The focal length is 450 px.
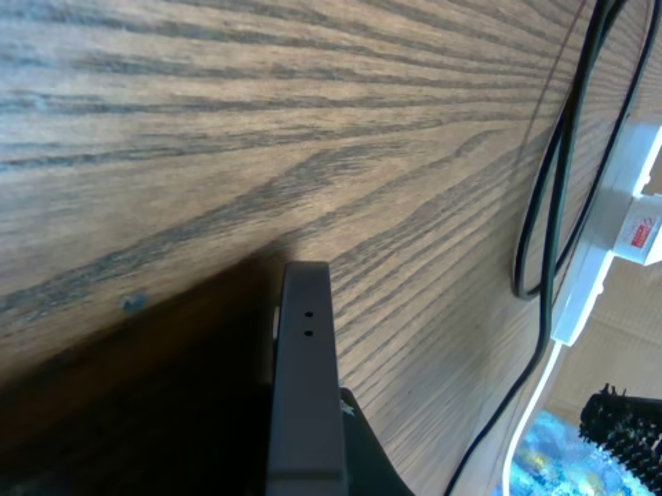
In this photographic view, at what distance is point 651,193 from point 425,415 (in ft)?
2.197

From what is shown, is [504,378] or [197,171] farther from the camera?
[504,378]

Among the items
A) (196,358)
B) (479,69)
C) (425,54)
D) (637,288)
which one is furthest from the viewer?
(637,288)

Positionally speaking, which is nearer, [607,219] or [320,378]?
[320,378]

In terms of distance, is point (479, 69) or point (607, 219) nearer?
point (479, 69)

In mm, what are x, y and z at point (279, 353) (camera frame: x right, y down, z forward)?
(-8, 16, 68)

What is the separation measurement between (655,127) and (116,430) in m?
0.407

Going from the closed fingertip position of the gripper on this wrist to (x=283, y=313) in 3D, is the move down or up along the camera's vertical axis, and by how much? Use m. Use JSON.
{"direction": "up", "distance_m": 0.023}

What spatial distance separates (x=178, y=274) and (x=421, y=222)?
0.079m

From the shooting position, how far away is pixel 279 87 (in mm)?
69

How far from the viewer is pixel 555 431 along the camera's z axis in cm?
86.9

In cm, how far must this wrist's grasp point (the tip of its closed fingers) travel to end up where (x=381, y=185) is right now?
5.2

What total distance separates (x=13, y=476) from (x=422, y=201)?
0.104m

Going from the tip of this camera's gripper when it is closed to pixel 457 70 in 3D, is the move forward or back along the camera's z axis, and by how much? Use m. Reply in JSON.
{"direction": "forward", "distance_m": 0.017}

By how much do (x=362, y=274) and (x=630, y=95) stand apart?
31.4cm

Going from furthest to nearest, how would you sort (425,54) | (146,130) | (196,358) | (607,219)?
(607,219)
(425,54)
(196,358)
(146,130)

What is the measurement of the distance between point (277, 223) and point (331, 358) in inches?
1.01

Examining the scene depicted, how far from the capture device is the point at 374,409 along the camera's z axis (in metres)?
0.153

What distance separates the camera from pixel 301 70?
0.233ft

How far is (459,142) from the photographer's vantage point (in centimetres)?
12.9

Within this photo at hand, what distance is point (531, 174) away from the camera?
0.662 feet

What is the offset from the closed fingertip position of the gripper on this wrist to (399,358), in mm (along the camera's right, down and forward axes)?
(28, 4, 58)

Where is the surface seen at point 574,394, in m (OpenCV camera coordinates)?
(0.442, 0.268, 0.831)

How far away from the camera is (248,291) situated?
8.0cm

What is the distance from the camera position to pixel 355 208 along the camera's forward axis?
0.098 m

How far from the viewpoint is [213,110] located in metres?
0.061

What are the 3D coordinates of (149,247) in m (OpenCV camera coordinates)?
(-0.025, 0.000, 0.060)
